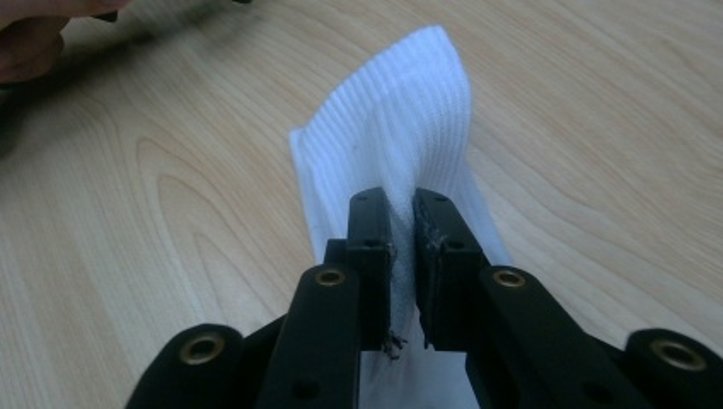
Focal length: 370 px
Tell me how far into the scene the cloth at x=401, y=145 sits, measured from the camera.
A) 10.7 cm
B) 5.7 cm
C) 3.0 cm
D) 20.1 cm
A) 10.7 cm

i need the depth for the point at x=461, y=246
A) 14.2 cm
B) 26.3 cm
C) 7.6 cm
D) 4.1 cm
C) 7.6 cm

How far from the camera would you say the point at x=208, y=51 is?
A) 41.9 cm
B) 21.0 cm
B) 21.0 cm

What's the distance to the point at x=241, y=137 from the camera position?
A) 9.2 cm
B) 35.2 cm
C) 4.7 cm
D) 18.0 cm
D) 18.0 cm

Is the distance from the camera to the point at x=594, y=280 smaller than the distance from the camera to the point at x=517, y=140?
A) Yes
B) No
A) Yes

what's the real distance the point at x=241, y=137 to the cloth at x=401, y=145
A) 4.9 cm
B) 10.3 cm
B) 10.3 cm

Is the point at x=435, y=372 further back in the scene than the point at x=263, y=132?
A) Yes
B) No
B) No

